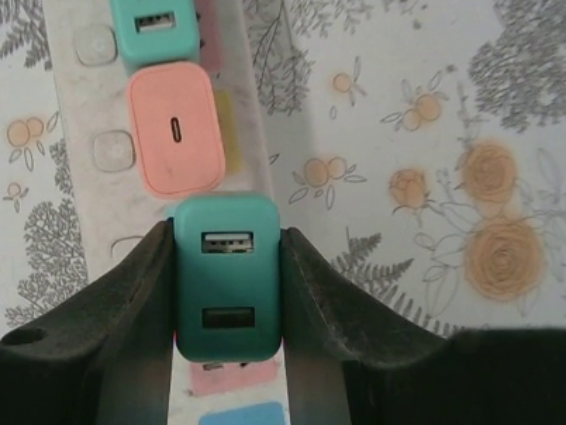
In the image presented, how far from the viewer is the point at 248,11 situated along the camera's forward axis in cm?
24.4

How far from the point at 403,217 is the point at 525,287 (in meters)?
0.069

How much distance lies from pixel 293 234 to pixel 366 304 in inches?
1.73

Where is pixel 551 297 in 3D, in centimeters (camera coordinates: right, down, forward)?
(12.8, 4.0, 27.9)

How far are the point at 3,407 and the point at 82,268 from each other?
21.0 centimetres

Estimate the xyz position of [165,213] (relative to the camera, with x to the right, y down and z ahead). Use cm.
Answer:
(-4.6, 0.0, 21.4)

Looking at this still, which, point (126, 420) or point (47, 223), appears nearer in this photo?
point (126, 420)

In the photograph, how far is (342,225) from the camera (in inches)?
10.19

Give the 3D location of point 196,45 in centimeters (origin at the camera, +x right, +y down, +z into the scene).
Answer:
(-2.7, -5.2, 16.9)

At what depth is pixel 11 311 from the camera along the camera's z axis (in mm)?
236

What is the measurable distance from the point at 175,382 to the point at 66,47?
0.451ft

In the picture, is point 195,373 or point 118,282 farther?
point 195,373

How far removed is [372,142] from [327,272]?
15.9 cm

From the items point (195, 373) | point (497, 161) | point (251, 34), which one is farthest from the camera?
point (497, 161)

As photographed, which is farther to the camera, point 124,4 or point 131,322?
point 124,4

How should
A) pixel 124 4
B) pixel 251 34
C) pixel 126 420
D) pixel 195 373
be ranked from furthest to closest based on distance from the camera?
pixel 251 34 → pixel 195 373 → pixel 124 4 → pixel 126 420

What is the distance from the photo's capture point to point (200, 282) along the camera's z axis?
12.9 centimetres

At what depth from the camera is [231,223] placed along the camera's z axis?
0.425 ft

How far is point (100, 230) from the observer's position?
0.211m

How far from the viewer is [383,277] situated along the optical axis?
0.264 meters

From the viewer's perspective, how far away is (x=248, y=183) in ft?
0.719

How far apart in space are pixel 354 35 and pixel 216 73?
0.076 m

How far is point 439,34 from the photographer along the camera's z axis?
0.854 ft
